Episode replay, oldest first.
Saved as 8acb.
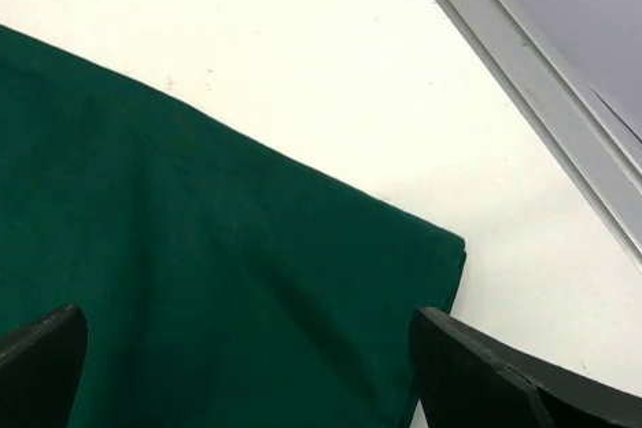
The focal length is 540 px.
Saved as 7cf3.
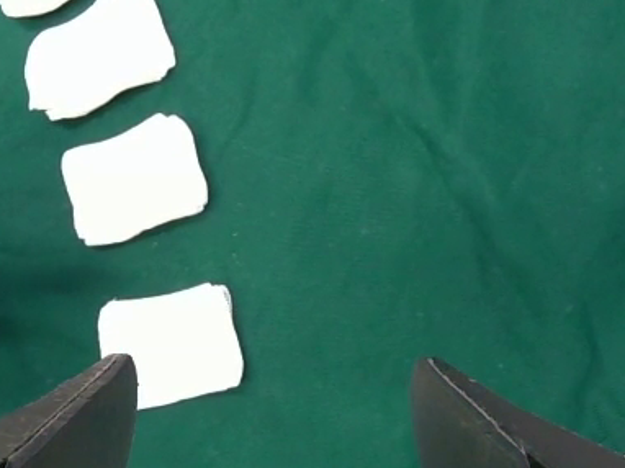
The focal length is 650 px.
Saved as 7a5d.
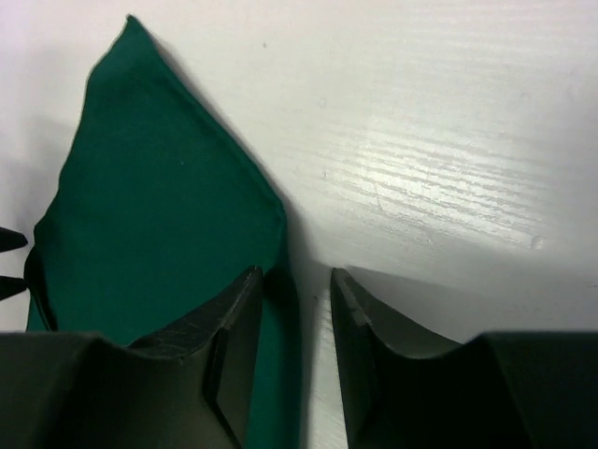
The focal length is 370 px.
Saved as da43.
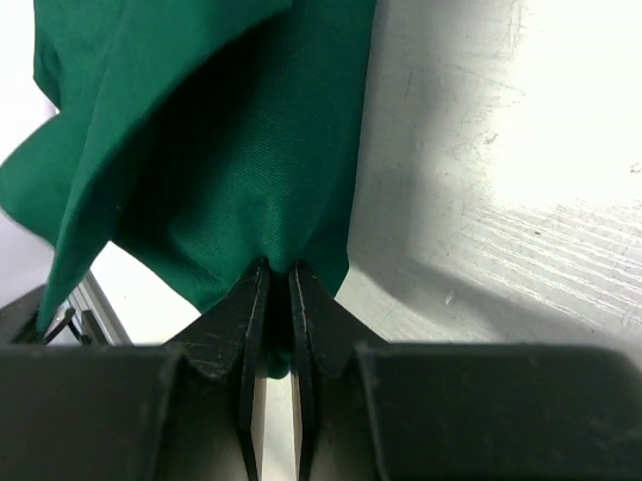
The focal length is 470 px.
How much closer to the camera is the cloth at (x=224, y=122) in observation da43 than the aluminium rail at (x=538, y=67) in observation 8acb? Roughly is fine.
0.14 meters
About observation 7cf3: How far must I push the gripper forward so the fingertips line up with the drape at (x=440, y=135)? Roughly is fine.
0.17 meters
